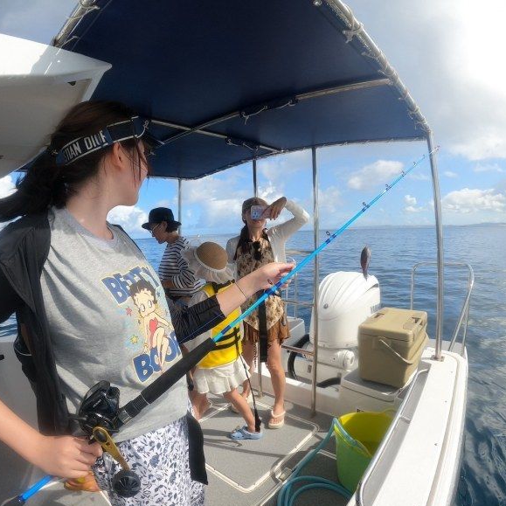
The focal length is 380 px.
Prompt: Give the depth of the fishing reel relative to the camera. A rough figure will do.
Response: 617 mm

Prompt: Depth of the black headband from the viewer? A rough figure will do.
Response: 677 mm

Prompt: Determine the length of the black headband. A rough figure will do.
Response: 176 mm

